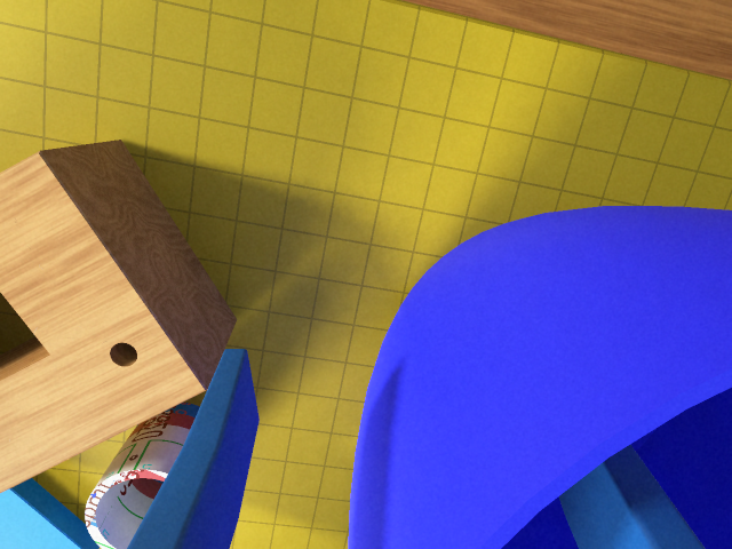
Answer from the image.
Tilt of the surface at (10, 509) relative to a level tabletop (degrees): 0
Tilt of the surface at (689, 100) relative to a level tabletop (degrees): 0
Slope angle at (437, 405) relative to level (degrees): 88
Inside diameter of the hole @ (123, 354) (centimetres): 0.8
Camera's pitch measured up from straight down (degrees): 18
